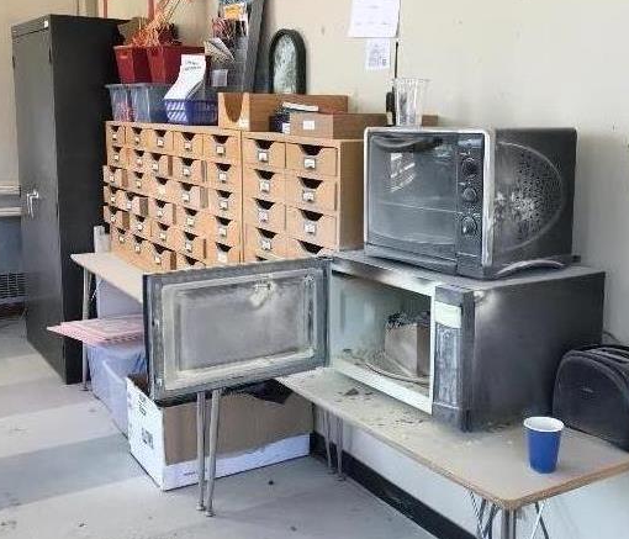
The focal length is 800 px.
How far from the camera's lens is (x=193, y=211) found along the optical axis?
3093 mm

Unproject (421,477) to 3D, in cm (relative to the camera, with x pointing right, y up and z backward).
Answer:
(35, -68, -265)

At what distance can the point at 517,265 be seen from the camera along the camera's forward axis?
5.92 ft

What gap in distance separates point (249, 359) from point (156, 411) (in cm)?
96

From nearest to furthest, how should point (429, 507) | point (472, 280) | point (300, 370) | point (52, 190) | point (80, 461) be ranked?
point (472, 280)
point (300, 370)
point (429, 507)
point (80, 461)
point (52, 190)

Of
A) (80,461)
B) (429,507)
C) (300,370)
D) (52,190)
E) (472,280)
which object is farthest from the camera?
(52,190)

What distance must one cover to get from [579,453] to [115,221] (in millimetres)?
2748

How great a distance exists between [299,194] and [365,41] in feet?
2.02

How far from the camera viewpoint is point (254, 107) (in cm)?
264

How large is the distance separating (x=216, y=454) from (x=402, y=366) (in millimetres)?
1002

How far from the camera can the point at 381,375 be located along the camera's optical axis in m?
2.01

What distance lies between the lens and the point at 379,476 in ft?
9.37

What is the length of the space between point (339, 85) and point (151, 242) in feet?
3.89

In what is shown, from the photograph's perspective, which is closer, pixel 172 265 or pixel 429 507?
pixel 429 507

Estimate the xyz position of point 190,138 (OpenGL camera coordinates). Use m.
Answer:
(-0.48, 0.50, -3.09)

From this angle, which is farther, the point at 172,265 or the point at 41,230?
the point at 41,230

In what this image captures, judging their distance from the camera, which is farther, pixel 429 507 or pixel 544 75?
pixel 429 507

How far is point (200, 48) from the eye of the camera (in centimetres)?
348

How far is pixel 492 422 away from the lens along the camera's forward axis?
5.81 ft

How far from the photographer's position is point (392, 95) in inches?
90.5

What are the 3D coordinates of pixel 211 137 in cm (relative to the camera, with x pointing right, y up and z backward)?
(-37, 47, -286)

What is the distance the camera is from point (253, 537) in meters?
2.58

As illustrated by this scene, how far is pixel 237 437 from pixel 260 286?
3.65 feet
